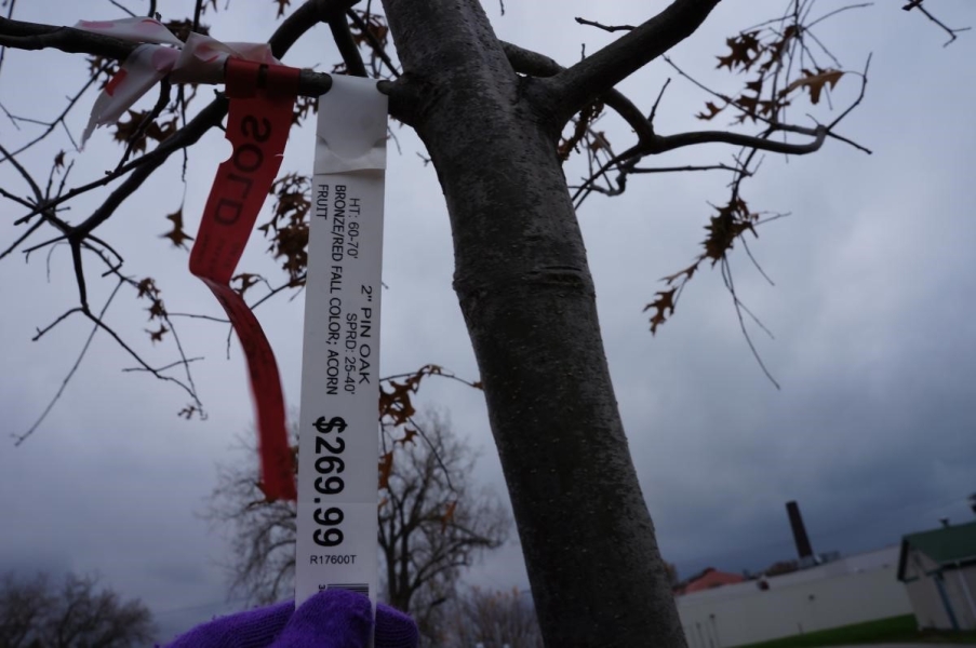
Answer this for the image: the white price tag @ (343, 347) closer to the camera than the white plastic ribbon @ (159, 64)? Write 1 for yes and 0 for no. 1
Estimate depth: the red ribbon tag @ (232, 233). 389 millimeters
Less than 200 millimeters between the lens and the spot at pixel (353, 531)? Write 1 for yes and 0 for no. 0
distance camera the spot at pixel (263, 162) 403 millimeters
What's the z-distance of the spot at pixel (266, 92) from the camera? 401 millimeters
